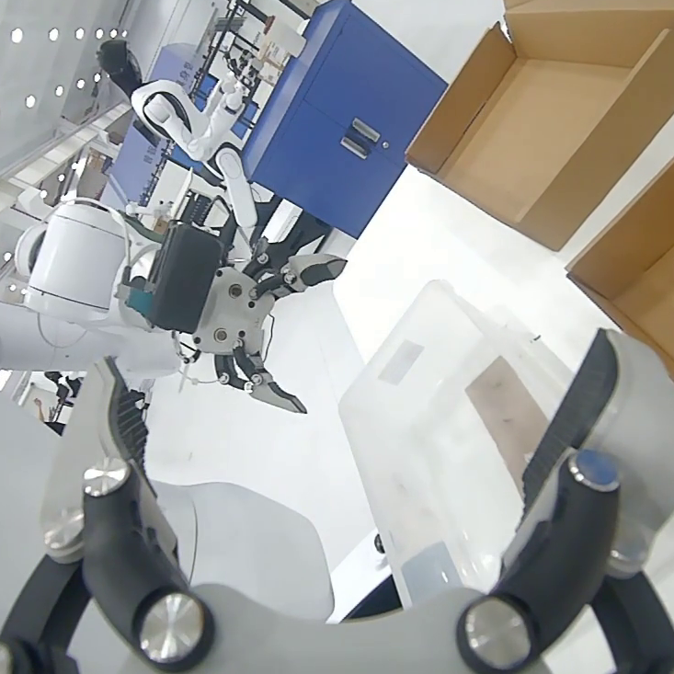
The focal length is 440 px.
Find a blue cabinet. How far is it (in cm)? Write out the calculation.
Location: (333, 116)
Opposite edges: (297, 205), (389, 35)
Apparent size = √((389 - 297)² + (205 - 35)²) = 193 px
True size ≈ 56.1 cm
Depth = focal length · true size / apparent size = 440 · 56.1 / 193 = 127.9 cm
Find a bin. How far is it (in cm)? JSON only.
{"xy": [435, 408], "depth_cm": 52.4}
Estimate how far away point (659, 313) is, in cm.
35.6
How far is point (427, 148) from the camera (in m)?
0.677
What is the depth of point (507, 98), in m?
0.632
